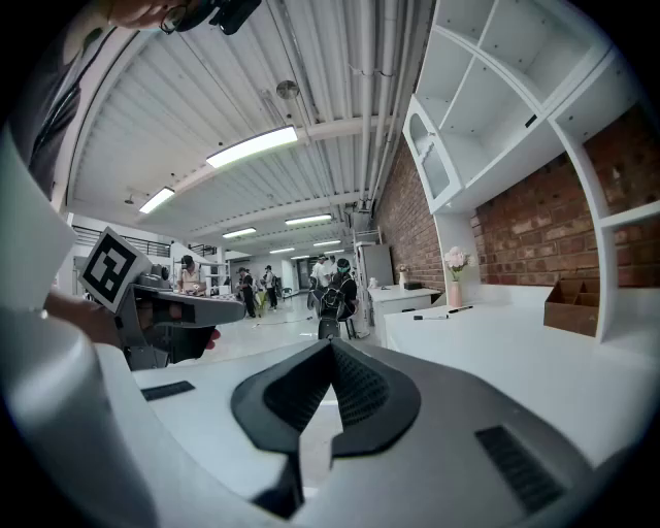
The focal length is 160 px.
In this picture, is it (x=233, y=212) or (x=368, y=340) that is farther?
(x=233, y=212)

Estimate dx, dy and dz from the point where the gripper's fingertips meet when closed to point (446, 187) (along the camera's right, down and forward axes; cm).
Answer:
(54.4, -41.2, 49.0)

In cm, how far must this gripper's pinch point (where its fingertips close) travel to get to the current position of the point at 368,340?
236.6

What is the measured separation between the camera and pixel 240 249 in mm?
4831

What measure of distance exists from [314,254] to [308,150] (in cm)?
307.9

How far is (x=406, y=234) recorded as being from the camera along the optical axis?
79.15 inches

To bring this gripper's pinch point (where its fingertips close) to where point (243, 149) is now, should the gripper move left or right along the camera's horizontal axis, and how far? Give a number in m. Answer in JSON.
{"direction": "left", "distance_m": 1.030}

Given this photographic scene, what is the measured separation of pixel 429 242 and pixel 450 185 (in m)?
0.997

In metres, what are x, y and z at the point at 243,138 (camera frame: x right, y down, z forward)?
(-1.220, -1.722, 1.641)

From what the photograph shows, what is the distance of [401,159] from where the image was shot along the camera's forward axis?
1.657 m

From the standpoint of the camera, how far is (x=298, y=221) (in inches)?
153.30

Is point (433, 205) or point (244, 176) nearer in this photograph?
point (433, 205)

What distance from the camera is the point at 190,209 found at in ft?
9.713

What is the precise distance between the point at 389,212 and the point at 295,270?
334.4 cm

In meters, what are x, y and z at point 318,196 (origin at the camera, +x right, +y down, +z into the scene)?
(-0.341, -1.623, 3.609)

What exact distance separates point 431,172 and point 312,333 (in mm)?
2840

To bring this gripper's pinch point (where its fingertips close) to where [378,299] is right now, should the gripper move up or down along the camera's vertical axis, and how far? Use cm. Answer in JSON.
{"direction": "down", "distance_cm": 27.8}

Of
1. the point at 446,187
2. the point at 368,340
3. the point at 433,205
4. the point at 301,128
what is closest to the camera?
the point at 446,187

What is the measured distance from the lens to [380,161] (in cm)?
204.4

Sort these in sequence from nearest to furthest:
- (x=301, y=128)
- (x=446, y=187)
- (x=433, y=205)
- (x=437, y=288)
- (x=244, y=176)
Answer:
(x=446, y=187) → (x=433, y=205) → (x=437, y=288) → (x=301, y=128) → (x=244, y=176)

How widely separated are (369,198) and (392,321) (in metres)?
2.945

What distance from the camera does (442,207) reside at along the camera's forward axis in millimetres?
670

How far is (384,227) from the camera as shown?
3.309 metres

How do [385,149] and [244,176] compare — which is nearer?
[385,149]

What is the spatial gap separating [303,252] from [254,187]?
2.457 m

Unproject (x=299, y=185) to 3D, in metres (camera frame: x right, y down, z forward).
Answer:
(-0.690, -1.653, 3.062)

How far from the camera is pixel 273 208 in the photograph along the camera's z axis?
379.7 centimetres
